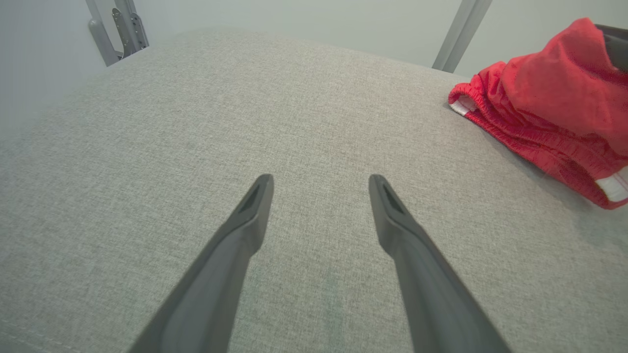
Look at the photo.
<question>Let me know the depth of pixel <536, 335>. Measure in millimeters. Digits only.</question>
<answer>137</answer>
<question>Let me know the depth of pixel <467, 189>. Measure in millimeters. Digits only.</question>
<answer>198</answer>
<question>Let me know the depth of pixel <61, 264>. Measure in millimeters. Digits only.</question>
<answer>137</answer>
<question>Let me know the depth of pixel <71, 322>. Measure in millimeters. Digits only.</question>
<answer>125</answer>
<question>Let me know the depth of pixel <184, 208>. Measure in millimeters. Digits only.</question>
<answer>164</answer>
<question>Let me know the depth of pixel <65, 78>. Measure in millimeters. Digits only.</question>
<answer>589</answer>
